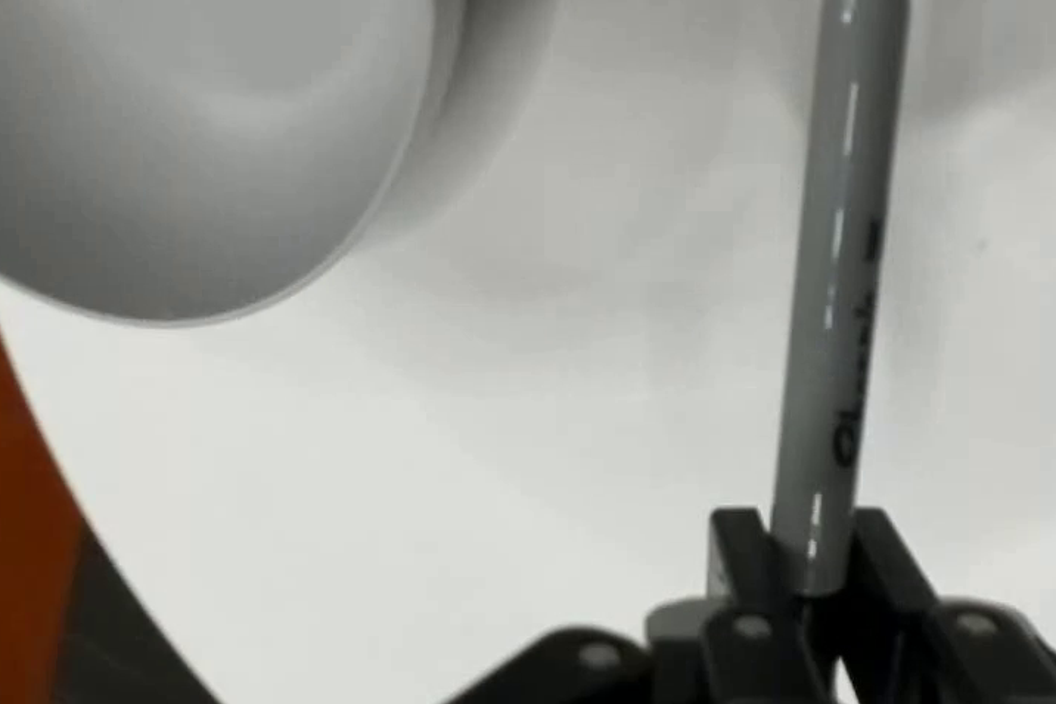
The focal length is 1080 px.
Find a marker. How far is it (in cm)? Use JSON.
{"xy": [863, 6], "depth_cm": 13.8}
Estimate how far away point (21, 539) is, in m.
1.554
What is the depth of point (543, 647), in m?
0.122
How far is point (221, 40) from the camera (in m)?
0.284
